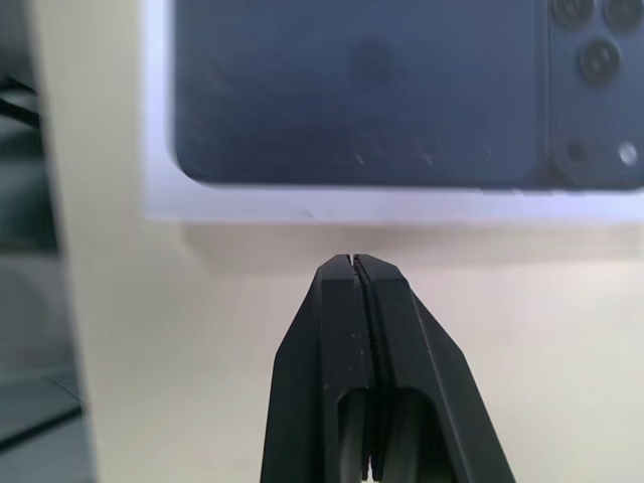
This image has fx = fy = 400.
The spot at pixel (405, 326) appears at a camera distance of 6.5 cm.
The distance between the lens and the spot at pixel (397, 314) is 6.8 cm.
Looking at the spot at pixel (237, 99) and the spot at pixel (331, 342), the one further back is the spot at pixel (237, 99).
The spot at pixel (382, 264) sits 8.5 cm from the camera.
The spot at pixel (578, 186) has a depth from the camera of 13.0 cm.
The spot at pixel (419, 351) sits 6.2 cm from the camera.
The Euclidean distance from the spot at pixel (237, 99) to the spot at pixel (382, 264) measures 5.8 cm.
